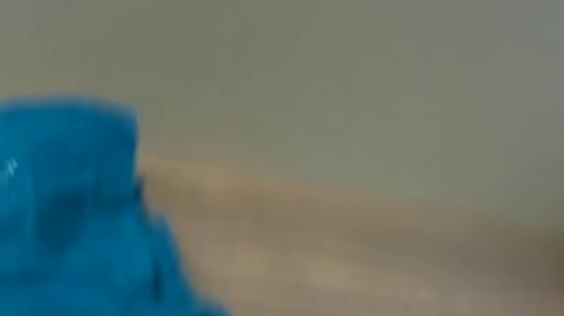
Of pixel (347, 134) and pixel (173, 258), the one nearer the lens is pixel (173, 258).
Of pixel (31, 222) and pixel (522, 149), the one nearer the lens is pixel (31, 222).
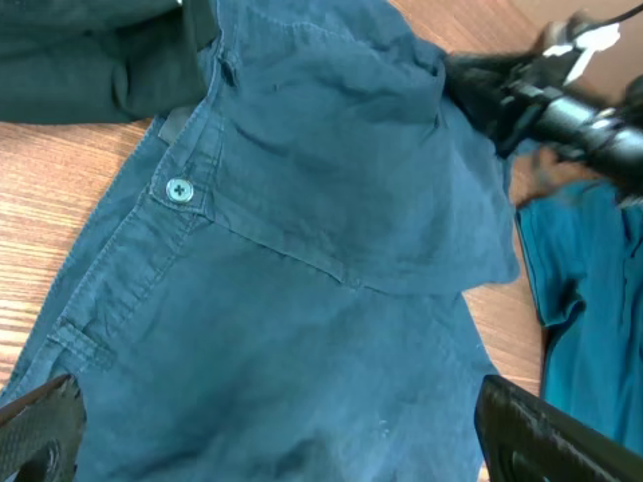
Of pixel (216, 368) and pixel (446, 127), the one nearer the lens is pixel (216, 368).
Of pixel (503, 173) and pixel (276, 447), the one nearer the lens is pixel (276, 447).
